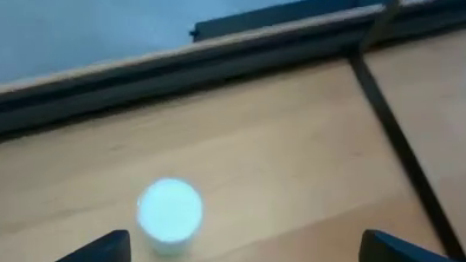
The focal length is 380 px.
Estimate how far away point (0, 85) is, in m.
0.22
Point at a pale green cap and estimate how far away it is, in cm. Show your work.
Location: (170, 213)
Edge pixels: (137, 216), (202, 216)
Size in pixels = 202 - 137 = 65 px
Actual size ~ 2.6 cm
Depth = focal length * actual size / size in pixels = 380 * 2.6 / 65 = 15.2 cm
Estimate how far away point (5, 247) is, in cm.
20.3
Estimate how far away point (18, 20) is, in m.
1.20
